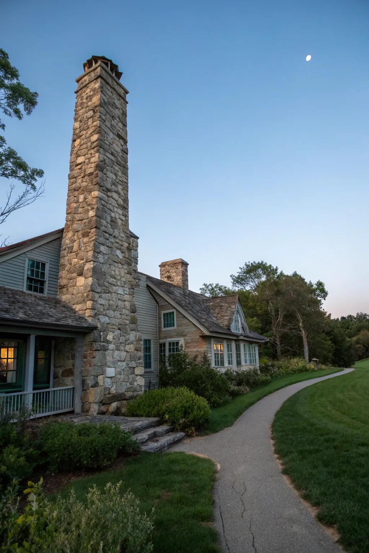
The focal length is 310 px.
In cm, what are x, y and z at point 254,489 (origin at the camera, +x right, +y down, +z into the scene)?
(109, 331, 475)

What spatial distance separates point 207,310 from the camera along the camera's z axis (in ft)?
65.9

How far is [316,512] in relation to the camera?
12.8ft

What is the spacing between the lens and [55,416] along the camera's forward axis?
8.59 meters

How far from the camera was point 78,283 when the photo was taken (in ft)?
32.6

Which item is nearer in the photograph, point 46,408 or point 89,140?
point 46,408

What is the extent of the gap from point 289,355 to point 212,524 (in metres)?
37.4

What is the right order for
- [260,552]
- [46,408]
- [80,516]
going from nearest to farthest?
1. [80,516]
2. [260,552]
3. [46,408]

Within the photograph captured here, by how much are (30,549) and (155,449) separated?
481 centimetres

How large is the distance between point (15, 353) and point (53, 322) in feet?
6.85

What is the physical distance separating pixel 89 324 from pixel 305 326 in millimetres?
31855

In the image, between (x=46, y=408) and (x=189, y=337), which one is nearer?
(x=46, y=408)

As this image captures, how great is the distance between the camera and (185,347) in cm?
1638

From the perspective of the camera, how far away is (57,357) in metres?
9.92

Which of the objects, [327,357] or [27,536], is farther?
[327,357]

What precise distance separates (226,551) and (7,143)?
42.1 ft

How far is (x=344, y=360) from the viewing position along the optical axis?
40.7 meters

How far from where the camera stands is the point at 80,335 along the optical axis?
9273 mm

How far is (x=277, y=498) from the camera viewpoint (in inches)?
173

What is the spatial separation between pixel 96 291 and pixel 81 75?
8.68 metres

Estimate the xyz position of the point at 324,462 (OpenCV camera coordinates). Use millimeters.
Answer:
(2448, 3261, 5348)

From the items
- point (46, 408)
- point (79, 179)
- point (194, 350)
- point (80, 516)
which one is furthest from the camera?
point (194, 350)

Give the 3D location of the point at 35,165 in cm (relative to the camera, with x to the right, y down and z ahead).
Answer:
(-560, -418, 1147)
